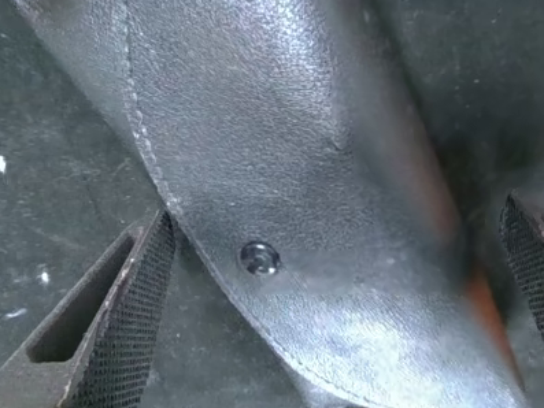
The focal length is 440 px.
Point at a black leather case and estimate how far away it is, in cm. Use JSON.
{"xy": [324, 193], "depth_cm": 9.3}
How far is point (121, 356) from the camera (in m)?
0.086
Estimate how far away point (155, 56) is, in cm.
8.5
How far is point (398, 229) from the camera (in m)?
0.098
